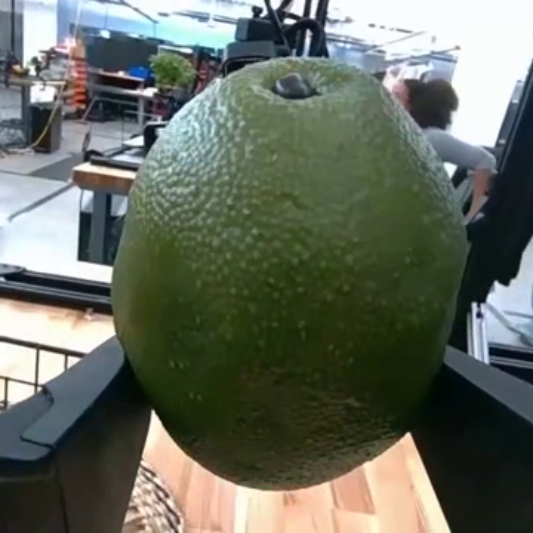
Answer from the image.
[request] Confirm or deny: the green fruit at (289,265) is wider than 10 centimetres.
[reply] no
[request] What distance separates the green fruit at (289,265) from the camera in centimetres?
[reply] 6.8 centimetres
